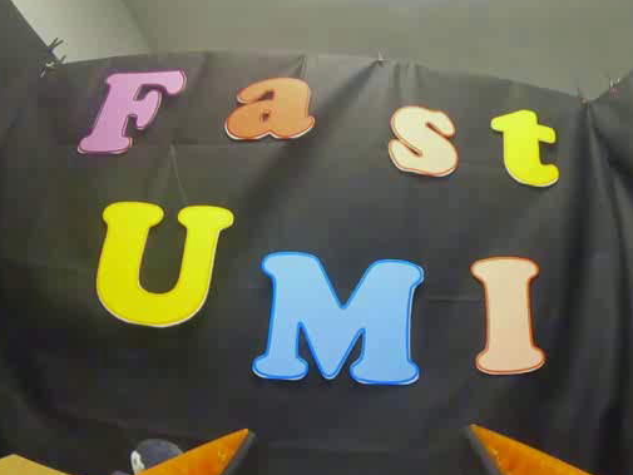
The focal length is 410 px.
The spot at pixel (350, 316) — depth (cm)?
That's 91.1 cm.

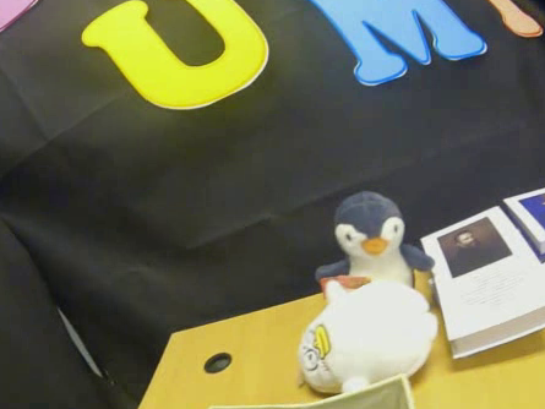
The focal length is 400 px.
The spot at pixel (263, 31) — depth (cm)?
That's 75.5 cm.

